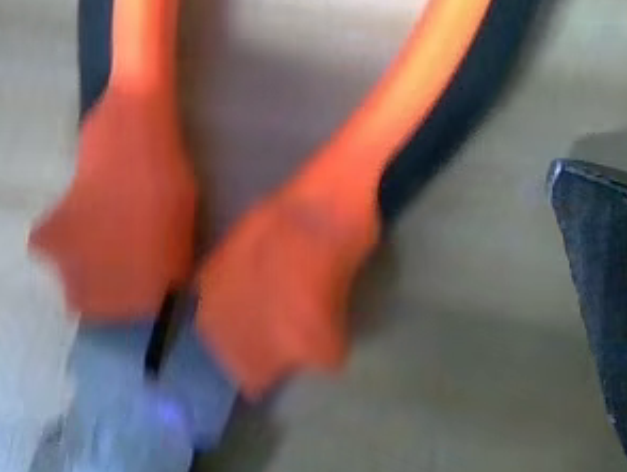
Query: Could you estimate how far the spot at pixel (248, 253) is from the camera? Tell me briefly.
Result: The z-distance from the camera to the spot at pixel (248, 253) is 10.2 centimeters.
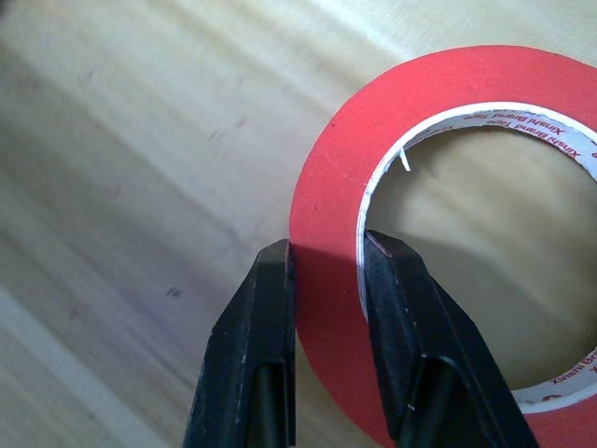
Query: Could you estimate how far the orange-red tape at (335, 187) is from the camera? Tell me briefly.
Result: The z-distance from the camera to the orange-red tape at (335, 187) is 9.6 centimeters.
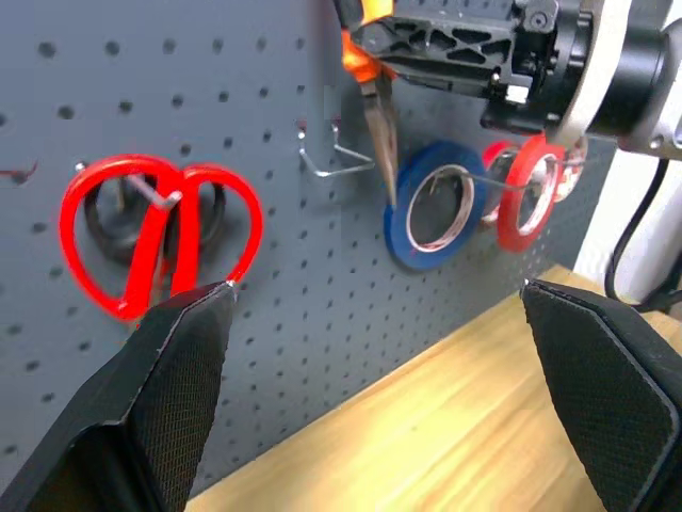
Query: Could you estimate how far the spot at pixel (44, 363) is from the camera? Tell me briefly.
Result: The z-distance from the camera to the spot at pixel (44, 363) is 22.6 centimeters.
